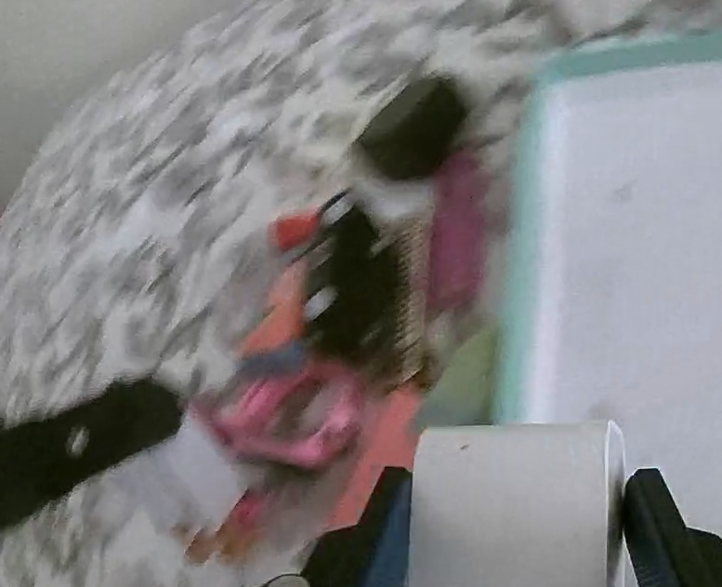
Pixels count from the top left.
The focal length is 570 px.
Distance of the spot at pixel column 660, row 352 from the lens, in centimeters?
About 17.9 centimeters
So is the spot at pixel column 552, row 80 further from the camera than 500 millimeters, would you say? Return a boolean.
False
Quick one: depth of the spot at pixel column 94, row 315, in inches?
About 16.6 inches
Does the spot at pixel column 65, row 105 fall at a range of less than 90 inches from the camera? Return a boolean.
True
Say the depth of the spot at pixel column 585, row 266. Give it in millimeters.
About 211 millimeters
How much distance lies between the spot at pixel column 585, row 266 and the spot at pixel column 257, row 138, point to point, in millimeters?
About 273 millimeters
